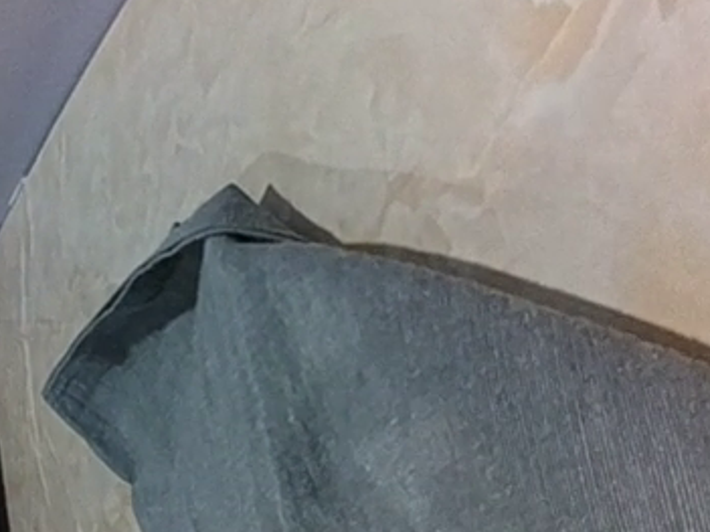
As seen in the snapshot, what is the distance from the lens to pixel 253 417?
12.3 cm

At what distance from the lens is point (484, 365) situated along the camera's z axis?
0.087 metres

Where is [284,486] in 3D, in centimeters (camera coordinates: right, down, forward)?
(-1.2, 3.8, 11.5)

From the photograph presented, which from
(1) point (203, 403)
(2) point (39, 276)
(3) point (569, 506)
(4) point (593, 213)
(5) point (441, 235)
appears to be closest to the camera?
(3) point (569, 506)

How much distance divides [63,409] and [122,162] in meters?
0.094

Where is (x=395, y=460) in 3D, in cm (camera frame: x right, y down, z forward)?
(0.6, 2.8, 9.7)

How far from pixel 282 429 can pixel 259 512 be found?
0.062 feet

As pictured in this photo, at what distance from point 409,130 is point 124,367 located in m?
0.110

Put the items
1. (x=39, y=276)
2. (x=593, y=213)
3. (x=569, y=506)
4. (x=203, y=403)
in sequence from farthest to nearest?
(x=39, y=276), (x=203, y=403), (x=593, y=213), (x=569, y=506)

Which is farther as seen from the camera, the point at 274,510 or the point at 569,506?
the point at 274,510

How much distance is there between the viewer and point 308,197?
0.498ft

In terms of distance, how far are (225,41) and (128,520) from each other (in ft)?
0.576

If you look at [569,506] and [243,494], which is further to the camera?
[243,494]

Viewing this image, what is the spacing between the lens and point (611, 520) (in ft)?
0.226

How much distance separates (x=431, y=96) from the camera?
12.2 centimetres

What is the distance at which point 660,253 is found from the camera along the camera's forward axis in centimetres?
8.9

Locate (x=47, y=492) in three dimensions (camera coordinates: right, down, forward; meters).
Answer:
(-0.165, 0.123, 0.333)

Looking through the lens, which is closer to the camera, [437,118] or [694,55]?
[694,55]

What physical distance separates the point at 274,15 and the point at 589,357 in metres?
0.121

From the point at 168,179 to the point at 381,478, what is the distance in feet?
0.454

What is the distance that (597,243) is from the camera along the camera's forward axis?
97 millimetres

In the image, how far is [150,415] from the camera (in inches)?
7.27

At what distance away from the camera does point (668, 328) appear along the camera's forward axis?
8.8 cm
